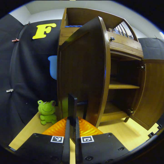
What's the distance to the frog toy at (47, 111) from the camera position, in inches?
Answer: 17.5 inches
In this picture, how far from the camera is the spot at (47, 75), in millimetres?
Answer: 747 millimetres
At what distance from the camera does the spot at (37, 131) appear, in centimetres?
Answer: 32.2 centimetres
